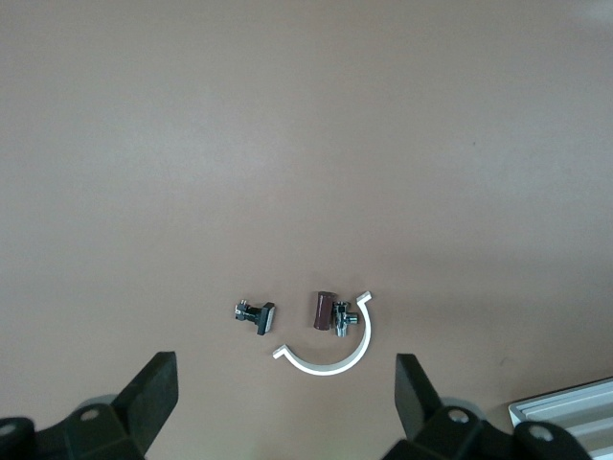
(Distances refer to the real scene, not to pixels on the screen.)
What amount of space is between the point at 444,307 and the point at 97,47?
734 mm

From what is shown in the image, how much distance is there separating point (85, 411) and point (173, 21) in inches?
25.96

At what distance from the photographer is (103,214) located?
639 mm

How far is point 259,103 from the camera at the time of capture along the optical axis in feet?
2.017

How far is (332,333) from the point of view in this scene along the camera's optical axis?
2.144 ft

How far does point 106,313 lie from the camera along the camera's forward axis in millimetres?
658

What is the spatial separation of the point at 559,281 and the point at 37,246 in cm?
91.4

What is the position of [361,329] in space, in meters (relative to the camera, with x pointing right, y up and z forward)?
(0.091, -0.167, 0.652)

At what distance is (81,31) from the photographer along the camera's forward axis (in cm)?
60.9

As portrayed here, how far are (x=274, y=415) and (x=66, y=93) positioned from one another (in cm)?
66.5

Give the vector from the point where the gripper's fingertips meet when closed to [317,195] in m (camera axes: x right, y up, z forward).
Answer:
(0.024, 0.127, 0.465)

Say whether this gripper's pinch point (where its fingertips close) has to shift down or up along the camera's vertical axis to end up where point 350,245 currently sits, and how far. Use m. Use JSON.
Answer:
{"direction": "up", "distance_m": 0.042}

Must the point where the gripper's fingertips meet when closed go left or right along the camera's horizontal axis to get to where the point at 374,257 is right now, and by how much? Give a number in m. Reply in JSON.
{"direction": "right", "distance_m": 0.123}

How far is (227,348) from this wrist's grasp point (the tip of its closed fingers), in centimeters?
53.3

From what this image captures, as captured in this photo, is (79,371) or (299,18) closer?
(299,18)

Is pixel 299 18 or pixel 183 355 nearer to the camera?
pixel 299 18

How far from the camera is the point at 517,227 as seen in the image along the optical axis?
2.063 ft

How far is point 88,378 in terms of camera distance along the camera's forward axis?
67.0 centimetres

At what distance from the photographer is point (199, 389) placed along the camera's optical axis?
26.34 inches

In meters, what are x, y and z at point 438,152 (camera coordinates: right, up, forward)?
(0.215, 0.136, 0.618)

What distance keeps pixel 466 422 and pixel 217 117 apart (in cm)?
60.5

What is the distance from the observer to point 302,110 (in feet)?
2.017

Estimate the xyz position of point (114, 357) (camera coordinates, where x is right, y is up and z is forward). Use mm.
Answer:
(-352, -224, 666)

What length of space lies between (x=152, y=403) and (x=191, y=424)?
0.641 meters
